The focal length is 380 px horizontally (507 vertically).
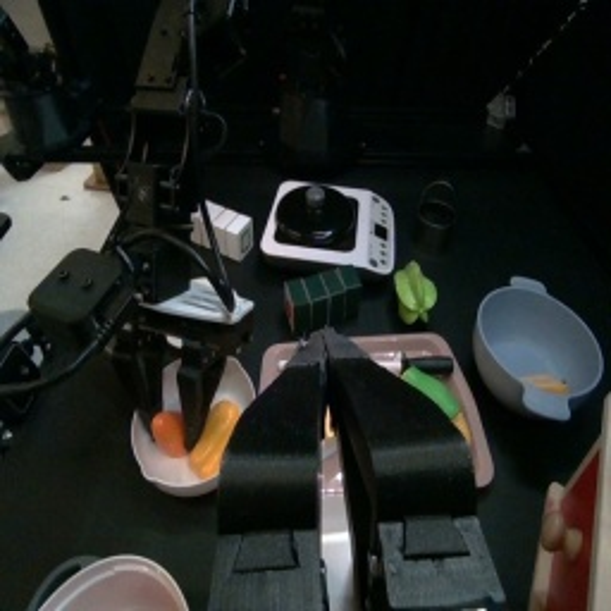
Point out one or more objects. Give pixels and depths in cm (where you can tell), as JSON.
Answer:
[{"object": "pink tray", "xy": [478, 449]}, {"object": "kitchen scale", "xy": [328, 223], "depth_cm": 51.4}, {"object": "bowl", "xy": [149, 459]}]

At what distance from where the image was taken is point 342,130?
2.358 ft

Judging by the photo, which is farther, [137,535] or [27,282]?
[27,282]

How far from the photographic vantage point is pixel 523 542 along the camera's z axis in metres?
0.320

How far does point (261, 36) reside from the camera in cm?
77.8

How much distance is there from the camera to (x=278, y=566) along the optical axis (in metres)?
0.068

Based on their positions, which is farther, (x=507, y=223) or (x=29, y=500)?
(x=507, y=223)

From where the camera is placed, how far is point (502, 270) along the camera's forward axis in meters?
0.547

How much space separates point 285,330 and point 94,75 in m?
0.662

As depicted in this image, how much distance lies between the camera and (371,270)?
19.32 inches

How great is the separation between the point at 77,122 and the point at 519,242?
2.633 feet

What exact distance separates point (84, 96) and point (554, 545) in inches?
35.34

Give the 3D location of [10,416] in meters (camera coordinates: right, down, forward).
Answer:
(-0.283, 0.081, 0.354)

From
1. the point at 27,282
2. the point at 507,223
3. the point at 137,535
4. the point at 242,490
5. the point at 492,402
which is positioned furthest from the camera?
the point at 27,282

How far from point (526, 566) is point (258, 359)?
0.292 m

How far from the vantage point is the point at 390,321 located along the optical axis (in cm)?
47.6

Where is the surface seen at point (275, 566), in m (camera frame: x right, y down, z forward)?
(-0.006, 0.036, 0.068)

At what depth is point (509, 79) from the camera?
832 mm
